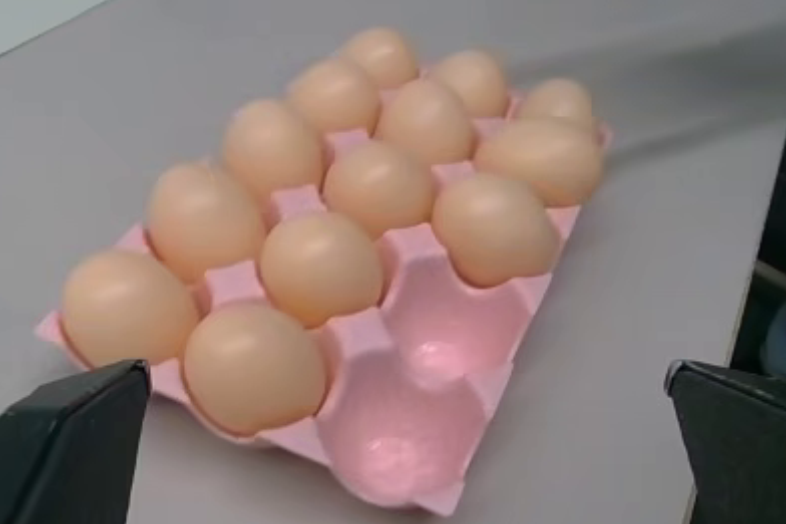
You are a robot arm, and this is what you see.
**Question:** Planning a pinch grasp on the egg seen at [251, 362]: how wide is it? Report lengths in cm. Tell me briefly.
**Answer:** Measured across, the egg seen at [251, 362] comes to 3.8cm.

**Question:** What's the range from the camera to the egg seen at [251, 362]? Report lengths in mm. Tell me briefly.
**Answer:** The estimated depth of the egg seen at [251, 362] from the camera is 214mm.

